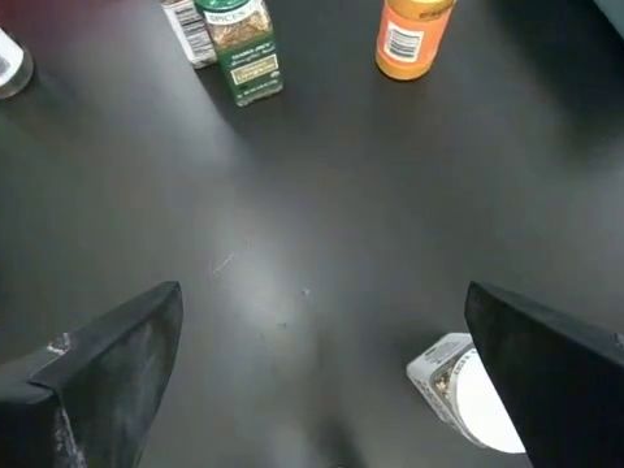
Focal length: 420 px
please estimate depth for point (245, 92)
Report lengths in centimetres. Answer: 33 cm
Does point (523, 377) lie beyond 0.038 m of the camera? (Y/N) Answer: Y
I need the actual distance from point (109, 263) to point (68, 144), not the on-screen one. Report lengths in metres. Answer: 0.11 m
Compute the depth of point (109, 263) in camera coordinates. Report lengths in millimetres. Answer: 322 mm
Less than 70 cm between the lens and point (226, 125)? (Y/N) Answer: Y
